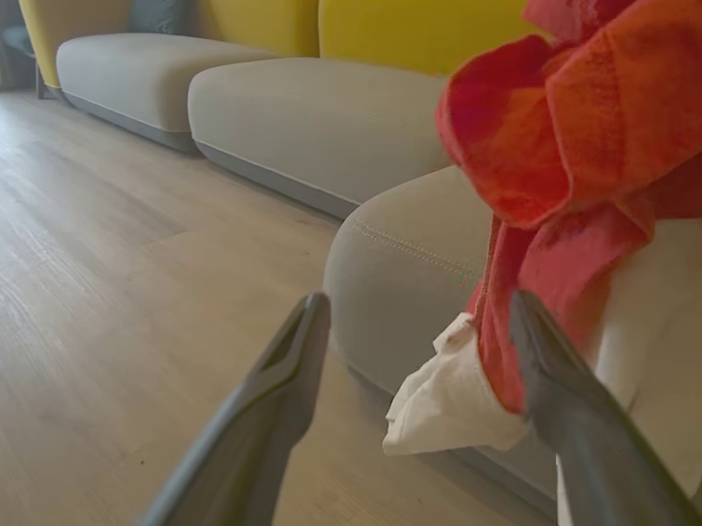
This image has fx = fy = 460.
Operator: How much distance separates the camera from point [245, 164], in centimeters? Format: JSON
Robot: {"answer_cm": 152}
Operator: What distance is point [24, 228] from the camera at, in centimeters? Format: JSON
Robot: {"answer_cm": 138}
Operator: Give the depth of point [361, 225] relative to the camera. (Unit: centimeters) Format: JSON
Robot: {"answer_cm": 60}
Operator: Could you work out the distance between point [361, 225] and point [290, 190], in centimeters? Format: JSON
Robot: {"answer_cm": 84}
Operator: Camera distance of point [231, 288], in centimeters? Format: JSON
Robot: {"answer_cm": 109}
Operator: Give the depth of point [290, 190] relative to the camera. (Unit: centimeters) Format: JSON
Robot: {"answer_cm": 140}
